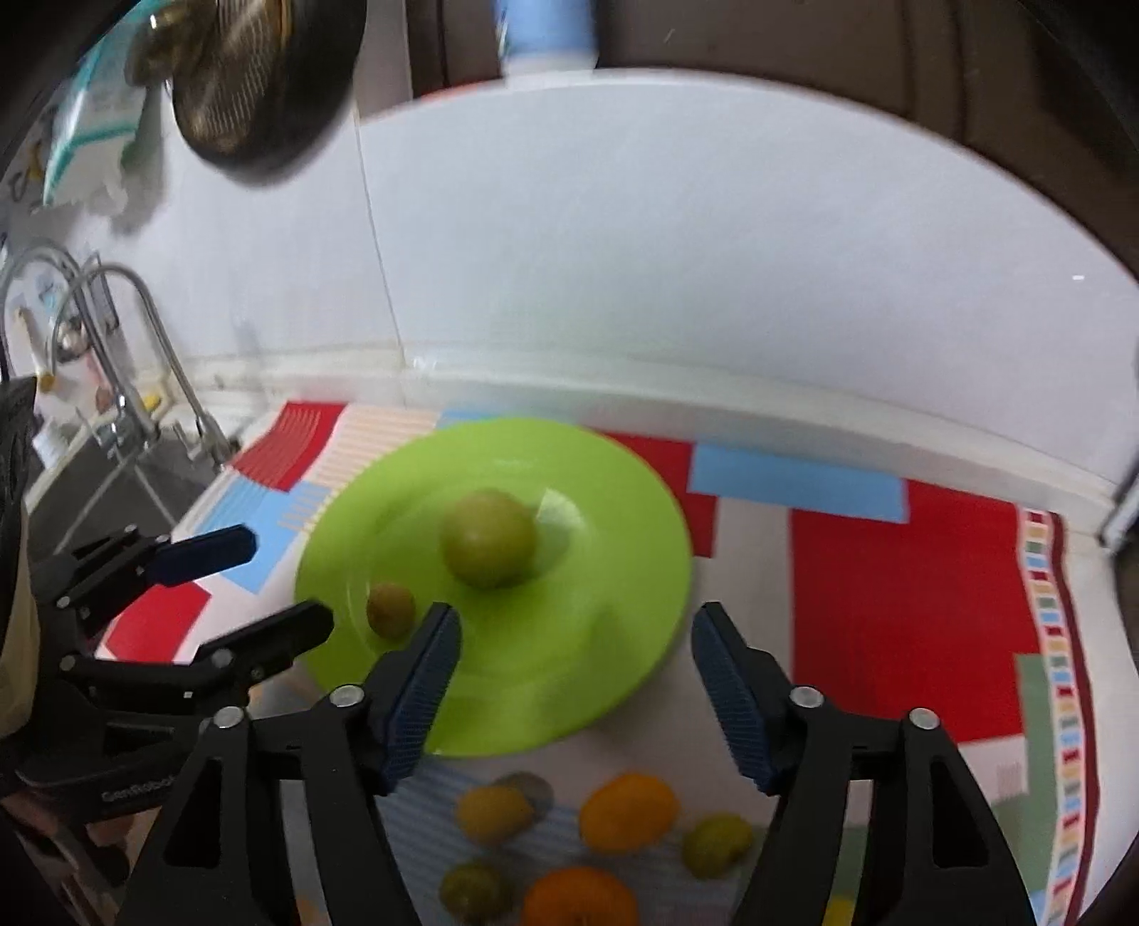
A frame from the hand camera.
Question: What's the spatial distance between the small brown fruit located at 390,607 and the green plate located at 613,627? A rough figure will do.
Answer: 11 cm.

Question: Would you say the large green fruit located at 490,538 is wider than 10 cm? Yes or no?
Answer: No.

